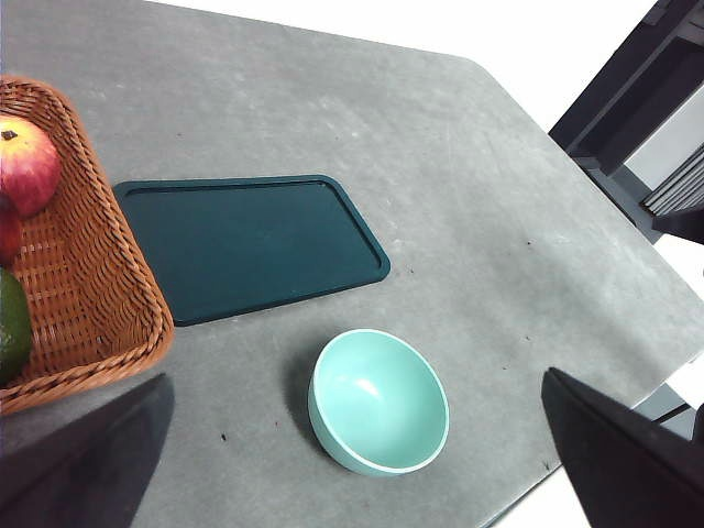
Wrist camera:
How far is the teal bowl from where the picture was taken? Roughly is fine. 445 mm
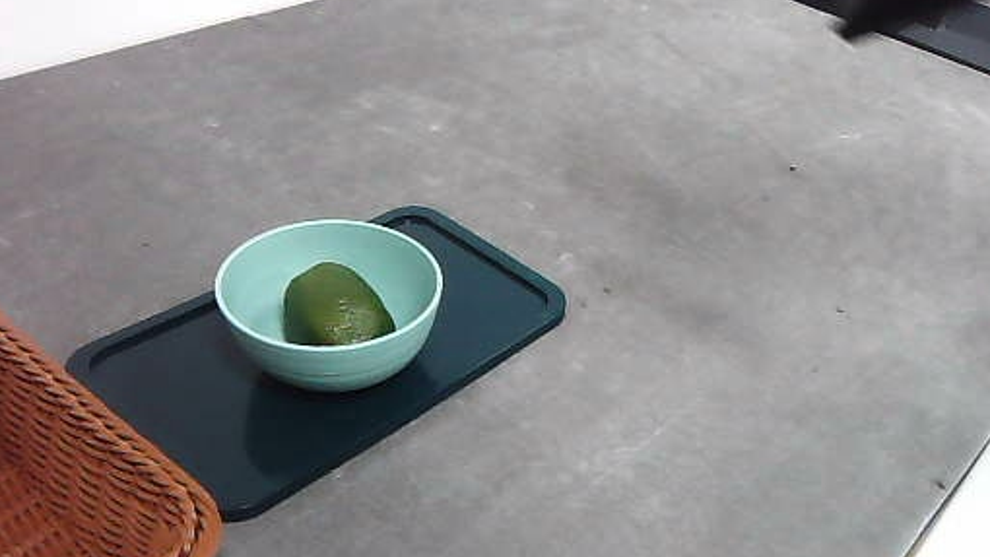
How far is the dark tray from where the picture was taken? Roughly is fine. 583 mm
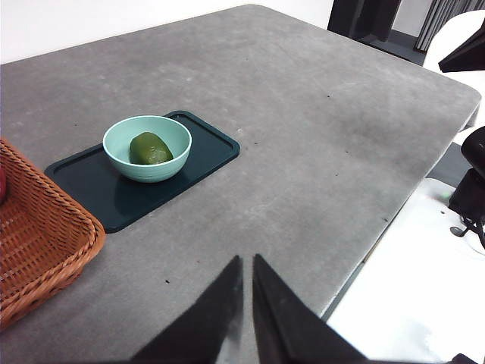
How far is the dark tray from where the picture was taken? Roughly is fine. 488 mm
